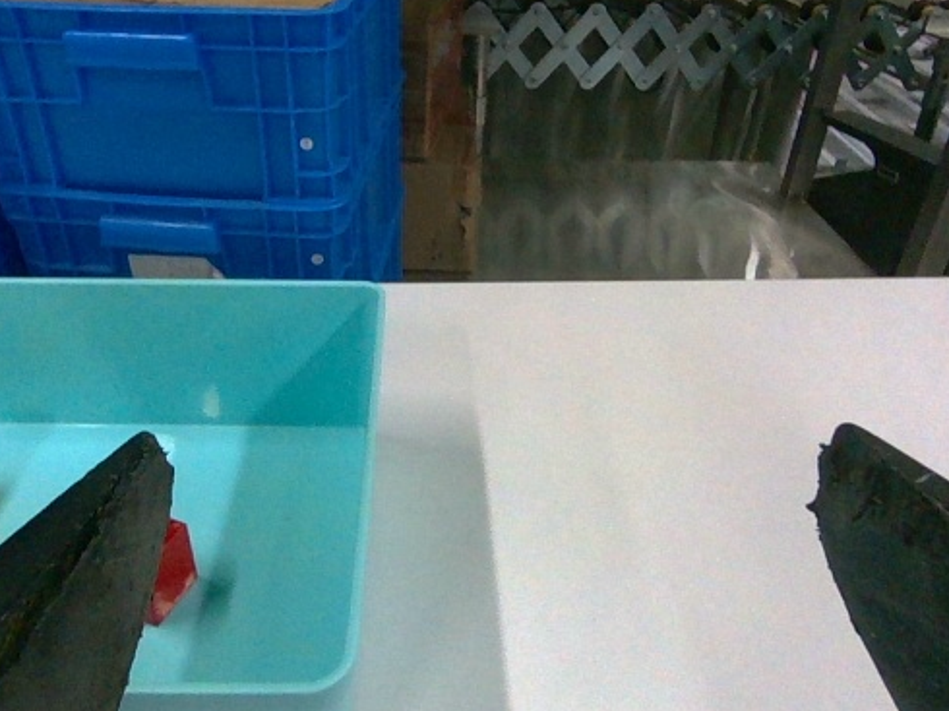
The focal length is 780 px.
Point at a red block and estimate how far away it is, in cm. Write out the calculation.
Pixel: (177, 570)
Endpoints: (167, 616), (187, 528)
Apparent span = √((187 - 167)² + (616 - 528)²) = 90 px
Physical span ≈ 4.2 cm
Distance from the camera = focal length × physical span / apparent span = 780 × 4.2 / 90 = 36.4 cm
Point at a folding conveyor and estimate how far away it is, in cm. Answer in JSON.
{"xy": [659, 39], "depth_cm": 151.4}
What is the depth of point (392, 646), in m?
0.358
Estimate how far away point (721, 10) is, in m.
1.508
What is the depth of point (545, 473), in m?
0.456
